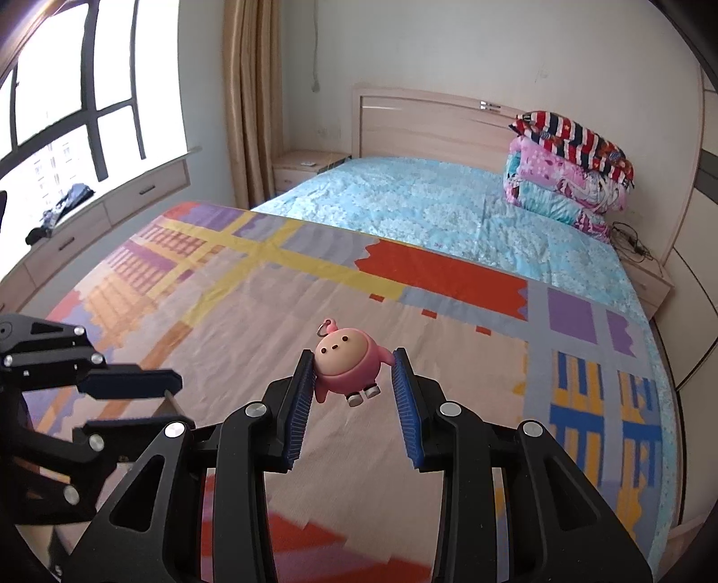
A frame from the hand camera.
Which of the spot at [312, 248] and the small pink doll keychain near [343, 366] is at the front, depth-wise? The small pink doll keychain near [343, 366].
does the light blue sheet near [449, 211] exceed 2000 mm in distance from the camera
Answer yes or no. No.
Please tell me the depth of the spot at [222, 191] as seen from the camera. 1570 mm.
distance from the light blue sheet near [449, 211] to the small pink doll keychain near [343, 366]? 1015 mm.
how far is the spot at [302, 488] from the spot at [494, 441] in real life 127 mm.
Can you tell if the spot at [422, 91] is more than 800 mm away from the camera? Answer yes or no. Yes.
